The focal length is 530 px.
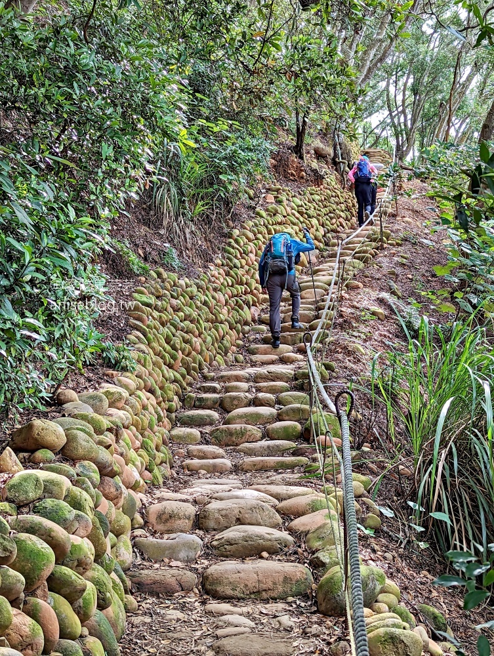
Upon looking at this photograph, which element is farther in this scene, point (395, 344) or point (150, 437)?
point (395, 344)

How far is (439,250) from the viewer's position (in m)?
10.9

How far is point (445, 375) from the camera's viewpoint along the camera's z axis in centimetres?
407

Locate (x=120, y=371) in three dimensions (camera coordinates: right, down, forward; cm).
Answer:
(-109, 38, 457)

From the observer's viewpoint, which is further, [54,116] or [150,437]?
[150,437]

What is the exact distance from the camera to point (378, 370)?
5664 mm

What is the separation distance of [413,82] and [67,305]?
21494 millimetres

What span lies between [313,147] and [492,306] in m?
9.58

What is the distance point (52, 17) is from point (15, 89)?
0.73 meters

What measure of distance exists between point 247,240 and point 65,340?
581cm

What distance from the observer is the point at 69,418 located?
327 cm

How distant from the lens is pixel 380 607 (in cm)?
279

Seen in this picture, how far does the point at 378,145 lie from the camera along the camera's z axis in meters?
25.5

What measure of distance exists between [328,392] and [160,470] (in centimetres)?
180

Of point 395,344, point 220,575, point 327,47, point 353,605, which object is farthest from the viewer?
point 395,344

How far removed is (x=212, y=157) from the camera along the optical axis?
314 inches

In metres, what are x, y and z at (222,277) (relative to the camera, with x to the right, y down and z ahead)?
(-0.36, -0.75, 7.84)

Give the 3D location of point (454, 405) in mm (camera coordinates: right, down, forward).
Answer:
(1559, 585, 3990)

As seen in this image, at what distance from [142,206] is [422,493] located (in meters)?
4.79

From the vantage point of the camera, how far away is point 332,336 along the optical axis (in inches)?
253

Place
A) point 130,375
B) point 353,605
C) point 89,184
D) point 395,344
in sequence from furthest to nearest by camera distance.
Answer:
point 395,344, point 130,375, point 89,184, point 353,605

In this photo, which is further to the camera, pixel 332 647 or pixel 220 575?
pixel 220 575

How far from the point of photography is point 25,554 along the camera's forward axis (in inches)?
86.0
